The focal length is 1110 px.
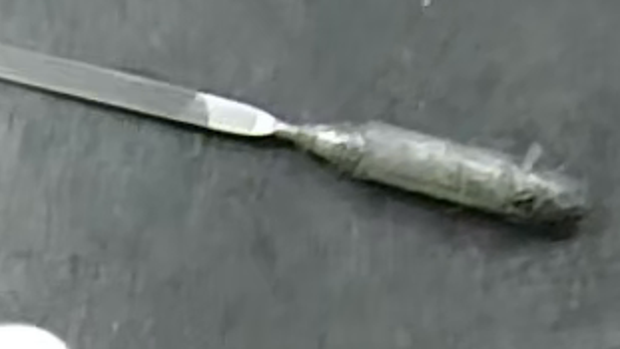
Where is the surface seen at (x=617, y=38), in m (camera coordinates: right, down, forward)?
(0.085, -0.037, 0.308)

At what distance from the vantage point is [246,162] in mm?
301

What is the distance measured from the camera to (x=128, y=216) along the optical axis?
0.299 metres

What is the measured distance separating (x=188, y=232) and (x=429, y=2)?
0.300ft

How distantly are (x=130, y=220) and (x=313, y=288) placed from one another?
0.052m

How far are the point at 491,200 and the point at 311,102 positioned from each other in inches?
2.19

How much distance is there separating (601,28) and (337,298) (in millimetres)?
104

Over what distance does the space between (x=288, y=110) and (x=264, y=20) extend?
0.087 feet

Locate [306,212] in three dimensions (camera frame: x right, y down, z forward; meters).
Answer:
(-0.001, 0.010, 0.300)

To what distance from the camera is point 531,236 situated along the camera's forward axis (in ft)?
0.982

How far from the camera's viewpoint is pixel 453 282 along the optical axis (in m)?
0.299

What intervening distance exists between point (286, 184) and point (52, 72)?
7.1 cm

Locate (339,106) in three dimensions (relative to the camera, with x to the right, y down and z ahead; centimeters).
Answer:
(0.8, -1.9, 30.4)

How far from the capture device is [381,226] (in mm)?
300

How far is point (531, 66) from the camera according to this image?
0.307 meters

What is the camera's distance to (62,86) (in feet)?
0.995

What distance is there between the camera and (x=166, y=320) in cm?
29.6

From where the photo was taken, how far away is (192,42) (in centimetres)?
30.5
